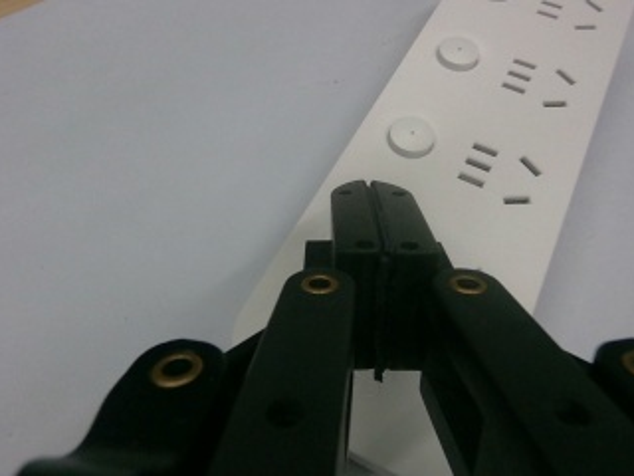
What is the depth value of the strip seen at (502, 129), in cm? It's 13.8 centimeters away.
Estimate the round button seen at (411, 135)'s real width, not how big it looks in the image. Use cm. I'd put it at 1.5 centimeters.
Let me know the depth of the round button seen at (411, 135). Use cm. Looks like 13.5 centimeters.
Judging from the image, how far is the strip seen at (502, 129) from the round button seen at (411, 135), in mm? Roughly 30 millimeters.
